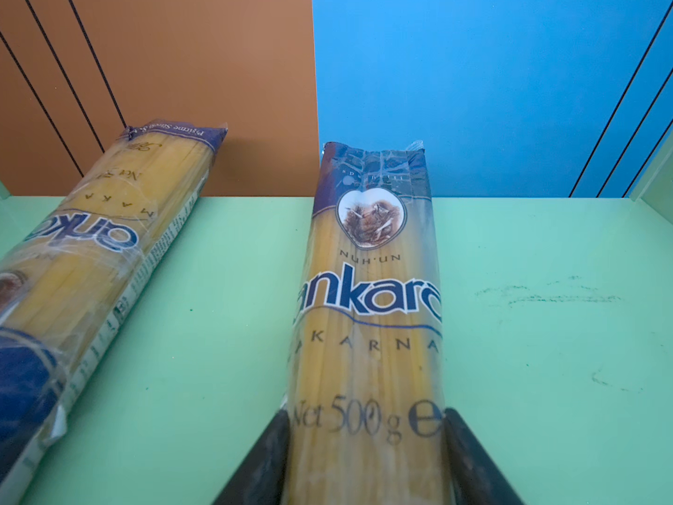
camera range to the spot at pixel (83, 4): 29 centimetres
spatial distance the spot at pixel (662, 338) to the spot at pixel (594, 226): 9 centimetres
the spot at pixel (405, 293) depth from viewpoint: 13 centimetres
further back: the spot at pixel (594, 226) or the spot at pixel (574, 129): the spot at pixel (574, 129)
the spot at pixel (405, 293) to the spot at pixel (140, 7) straight line: 33 centimetres
the spot at pixel (490, 51) depth: 29 centimetres
lens-to-spot at pixel (662, 338) distance: 15 centimetres
camera depth of the spot at pixel (140, 7): 28 centimetres
